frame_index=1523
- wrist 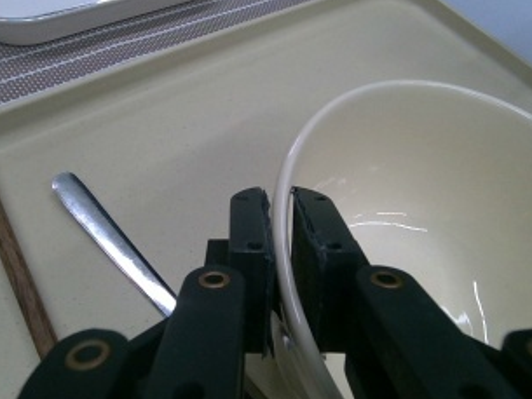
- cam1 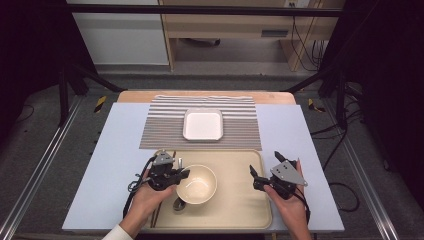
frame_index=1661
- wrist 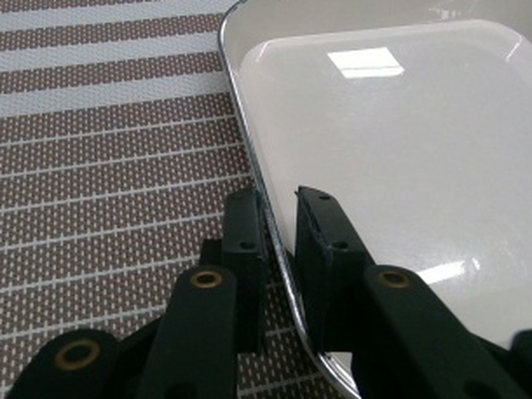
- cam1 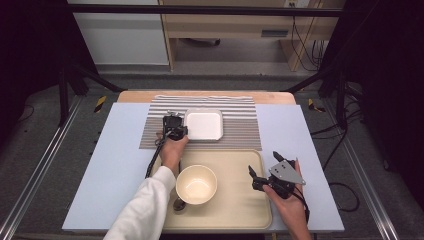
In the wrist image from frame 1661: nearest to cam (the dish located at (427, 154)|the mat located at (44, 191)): The mat.
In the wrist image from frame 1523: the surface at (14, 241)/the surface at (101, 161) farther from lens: The surface at (101, 161).
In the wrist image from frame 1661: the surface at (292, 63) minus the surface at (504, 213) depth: 21 millimetres.
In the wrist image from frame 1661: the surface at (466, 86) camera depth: 161 millimetres.
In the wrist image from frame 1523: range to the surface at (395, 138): 155 millimetres.
